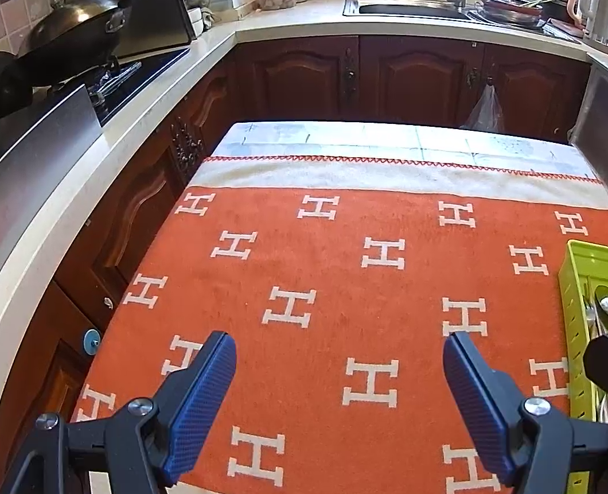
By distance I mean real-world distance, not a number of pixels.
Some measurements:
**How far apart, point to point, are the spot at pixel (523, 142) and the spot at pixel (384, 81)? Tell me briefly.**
Just about 20.9 inches.

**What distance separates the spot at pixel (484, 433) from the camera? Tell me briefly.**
I'd estimate 2.9 inches.

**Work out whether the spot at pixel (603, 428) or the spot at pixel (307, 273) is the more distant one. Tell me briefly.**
Looks like the spot at pixel (307, 273).

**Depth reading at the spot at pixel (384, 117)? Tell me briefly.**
Roughly 40.1 inches.

